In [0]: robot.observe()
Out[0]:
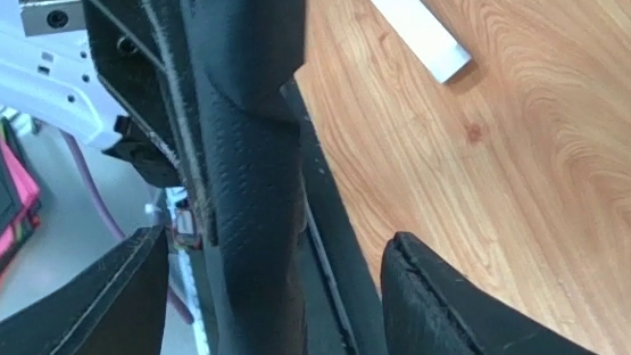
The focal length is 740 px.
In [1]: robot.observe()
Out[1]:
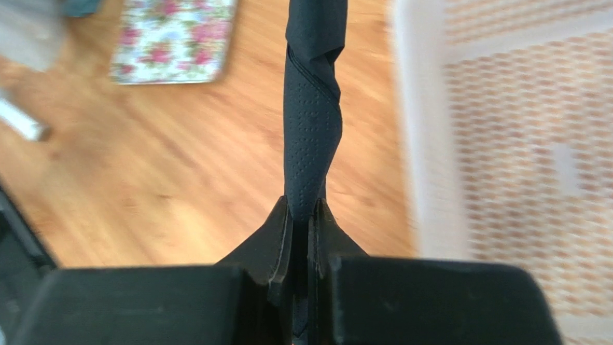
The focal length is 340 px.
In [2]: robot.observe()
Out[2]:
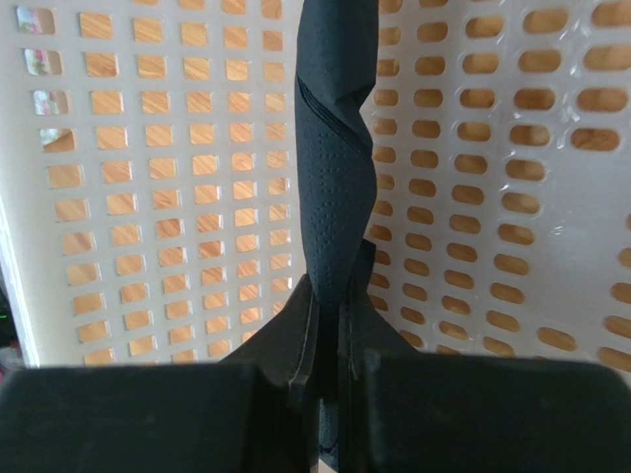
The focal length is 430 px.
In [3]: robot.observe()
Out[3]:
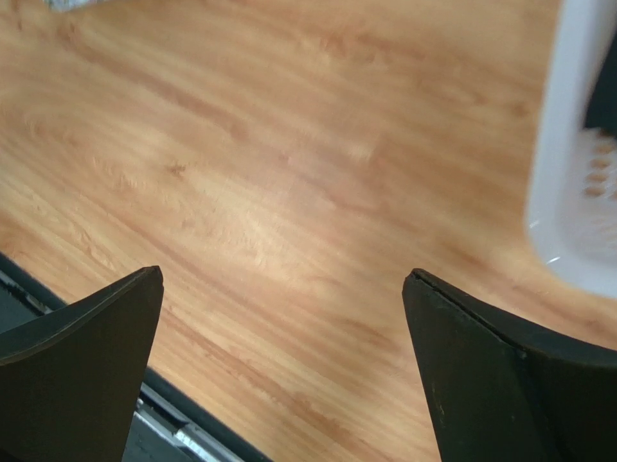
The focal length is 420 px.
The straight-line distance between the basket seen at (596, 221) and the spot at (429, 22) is 7.3 inches.
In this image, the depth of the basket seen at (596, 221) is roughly 11.6 inches.
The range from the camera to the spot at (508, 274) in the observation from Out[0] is 19.3 inches.
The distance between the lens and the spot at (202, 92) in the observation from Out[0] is 5.8 inches.
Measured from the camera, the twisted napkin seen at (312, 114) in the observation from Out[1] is 4.2 inches away.
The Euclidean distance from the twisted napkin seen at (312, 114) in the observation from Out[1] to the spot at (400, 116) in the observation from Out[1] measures 11.5 inches.
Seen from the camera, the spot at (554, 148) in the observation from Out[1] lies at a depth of 12.5 inches.
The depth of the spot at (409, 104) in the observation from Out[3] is 12.7 inches.
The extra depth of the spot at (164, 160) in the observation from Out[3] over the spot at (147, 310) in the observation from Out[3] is 10.4 inches.
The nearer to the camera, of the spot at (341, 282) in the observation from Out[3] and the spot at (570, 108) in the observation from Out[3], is the spot at (570, 108) in the observation from Out[3].
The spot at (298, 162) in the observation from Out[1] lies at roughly 4.4 inches from the camera.
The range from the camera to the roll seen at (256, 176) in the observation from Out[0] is 5.9 inches.
